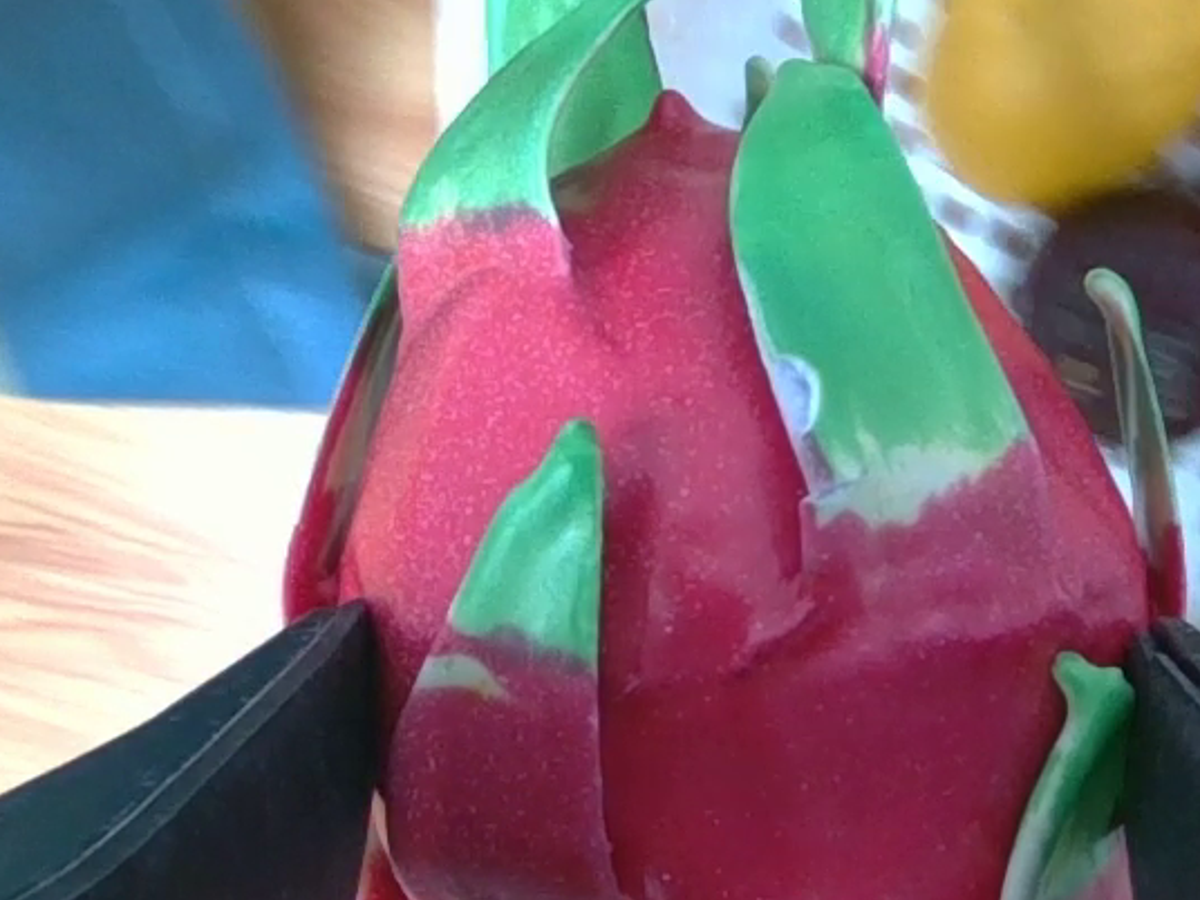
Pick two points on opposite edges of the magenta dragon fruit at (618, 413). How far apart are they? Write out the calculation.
Real span ≈ 7.4 cm
Edge pixels: (342, 390), (1098, 453)
Span in pixels = √((1098 − 342)² + (453 − 390)²) = 759 px
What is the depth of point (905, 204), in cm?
12.7
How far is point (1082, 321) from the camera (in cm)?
27.2
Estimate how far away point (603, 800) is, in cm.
12.0
